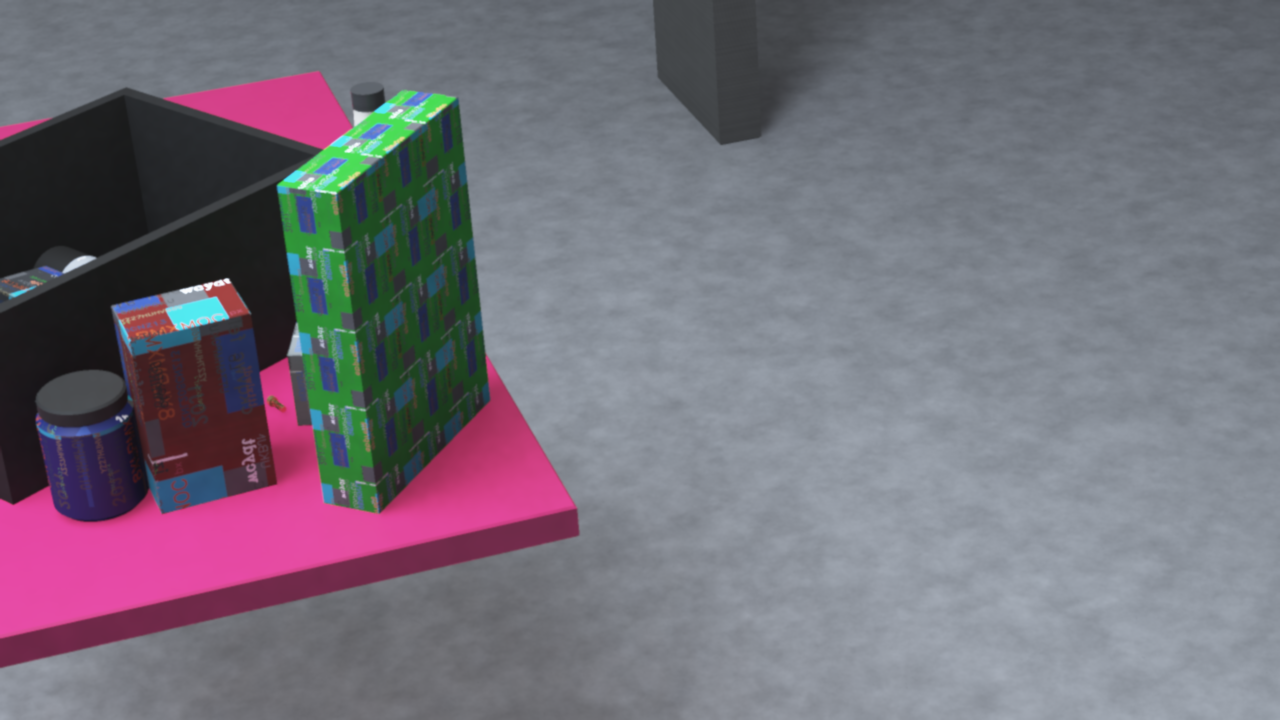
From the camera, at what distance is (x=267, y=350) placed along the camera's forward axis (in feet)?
7.244

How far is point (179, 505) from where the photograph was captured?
78.84 inches

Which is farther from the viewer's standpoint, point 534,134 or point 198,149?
point 534,134

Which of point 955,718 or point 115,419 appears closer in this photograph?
point 115,419

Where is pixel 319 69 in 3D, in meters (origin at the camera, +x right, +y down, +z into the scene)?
(-0.701, -0.636, 5.319)

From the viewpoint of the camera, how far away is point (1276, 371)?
153.09 inches

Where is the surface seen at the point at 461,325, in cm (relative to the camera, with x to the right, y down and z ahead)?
(-15.1, -2.9, 206.1)

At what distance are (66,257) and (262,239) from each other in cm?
24.7

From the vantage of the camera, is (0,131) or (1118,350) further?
(1118,350)

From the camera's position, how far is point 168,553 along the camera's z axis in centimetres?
194.7

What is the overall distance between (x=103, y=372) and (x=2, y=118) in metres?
3.354

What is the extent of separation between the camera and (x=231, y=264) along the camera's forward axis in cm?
214.5

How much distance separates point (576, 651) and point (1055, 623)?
2.152 feet

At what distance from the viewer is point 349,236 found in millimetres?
1869

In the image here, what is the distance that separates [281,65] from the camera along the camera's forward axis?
17.568 feet

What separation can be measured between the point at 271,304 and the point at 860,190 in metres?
2.524

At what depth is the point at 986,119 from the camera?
190.87 inches

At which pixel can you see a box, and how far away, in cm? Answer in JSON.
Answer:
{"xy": [386, 297], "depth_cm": 193.6}
